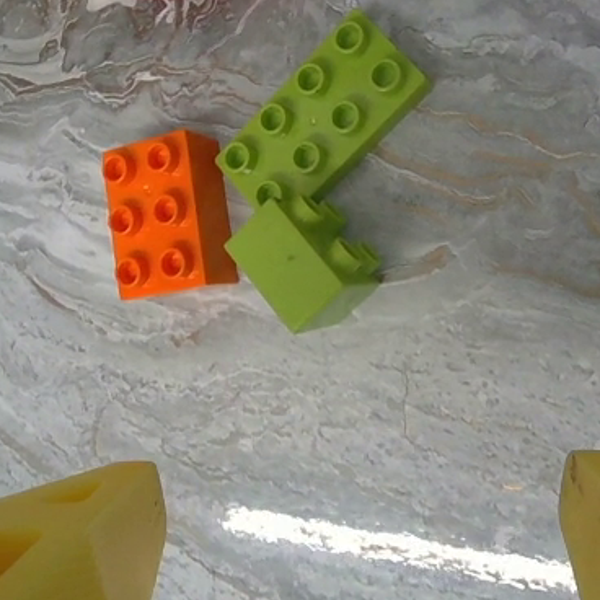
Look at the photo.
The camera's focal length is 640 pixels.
Query: Was the camera aimed too far left to have the orange brick at (x=165, y=186) centred?
1: no
2: yes
Result: 1: no
Query: Suppose a bug flipped the camera feed horizontally. Would the long lime green brick at (x=331, y=113) then show up to the left or right of the orange brick at (x=165, y=186)?
1: right
2: left
Result: 2: left
